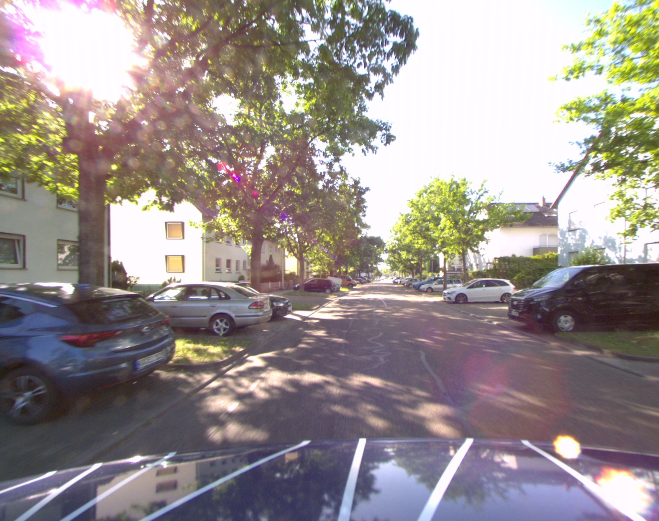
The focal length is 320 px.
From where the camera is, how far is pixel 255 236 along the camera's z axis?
52.9 ft

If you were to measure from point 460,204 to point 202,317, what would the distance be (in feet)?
57.0

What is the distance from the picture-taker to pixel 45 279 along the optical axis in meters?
15.1

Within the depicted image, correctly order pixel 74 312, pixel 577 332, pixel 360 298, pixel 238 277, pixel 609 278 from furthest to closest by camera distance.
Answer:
pixel 238 277, pixel 360 298, pixel 577 332, pixel 609 278, pixel 74 312

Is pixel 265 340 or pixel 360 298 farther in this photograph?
pixel 360 298

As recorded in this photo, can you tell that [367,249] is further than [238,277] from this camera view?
Yes

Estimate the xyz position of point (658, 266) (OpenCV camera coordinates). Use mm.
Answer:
(15557, 230, 13336)

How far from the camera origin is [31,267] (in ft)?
48.1

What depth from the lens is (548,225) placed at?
31140mm

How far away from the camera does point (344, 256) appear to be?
153 feet

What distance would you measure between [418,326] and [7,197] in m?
16.6

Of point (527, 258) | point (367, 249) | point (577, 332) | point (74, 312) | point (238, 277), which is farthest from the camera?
point (367, 249)

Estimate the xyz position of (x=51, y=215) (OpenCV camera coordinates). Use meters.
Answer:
(-12.08, -1.92, 15.56)

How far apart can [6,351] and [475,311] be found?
15680mm

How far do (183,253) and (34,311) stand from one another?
87.7ft

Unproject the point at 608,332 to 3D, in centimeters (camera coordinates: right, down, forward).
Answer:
(852, 217, 863)

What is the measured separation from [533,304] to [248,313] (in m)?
7.89

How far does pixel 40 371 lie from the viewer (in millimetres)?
3531

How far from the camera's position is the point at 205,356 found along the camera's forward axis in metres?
6.68

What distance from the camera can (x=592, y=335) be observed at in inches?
324

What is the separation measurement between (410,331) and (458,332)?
1451mm

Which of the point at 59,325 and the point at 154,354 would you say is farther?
the point at 154,354

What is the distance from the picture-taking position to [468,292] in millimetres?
18279
